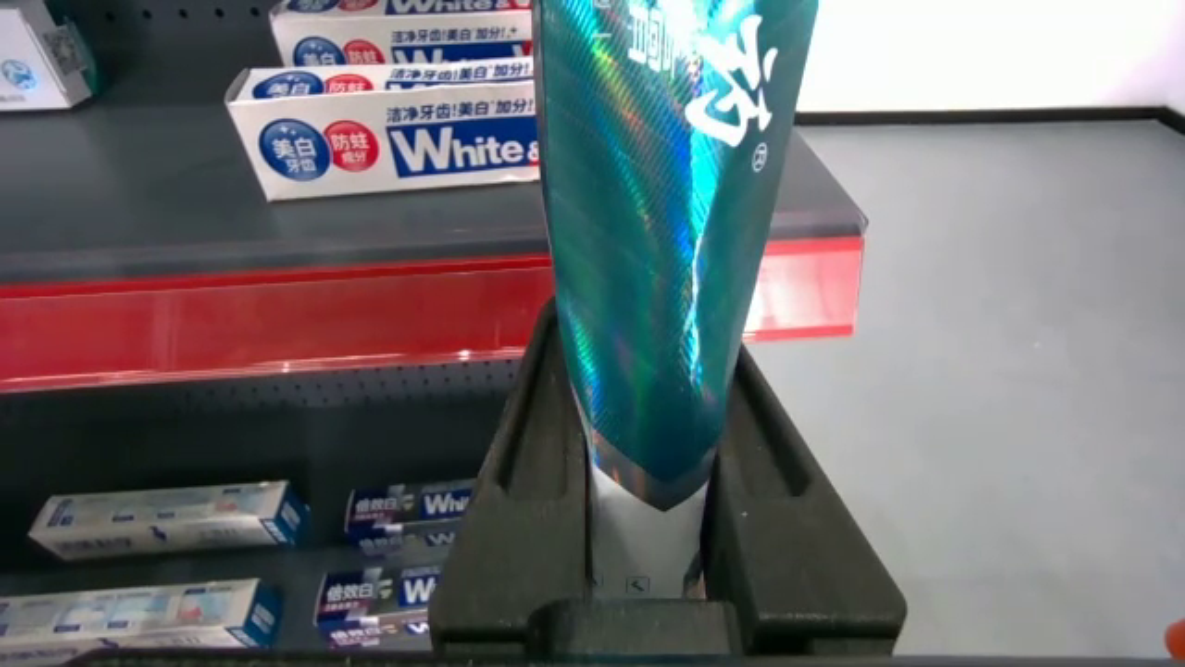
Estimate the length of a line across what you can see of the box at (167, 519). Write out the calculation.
Real size: about 5.9 cm
Endpoints: (166, 490), (170, 551)
Apparent size = sqrt((170 - 166)^2 + (551 - 490)^2) = 61 px
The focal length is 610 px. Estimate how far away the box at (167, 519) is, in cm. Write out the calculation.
Depth = focal length * real size / apparent size = 610 * 5.9 / 61 = 59.0 cm
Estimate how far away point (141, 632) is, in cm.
50.7
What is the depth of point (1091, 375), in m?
1.188
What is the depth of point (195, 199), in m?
0.269
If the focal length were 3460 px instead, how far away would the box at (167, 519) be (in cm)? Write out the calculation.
Depth = focal length * real size / apparent size = 3460 * 5.9 / 61 = 334.7 cm
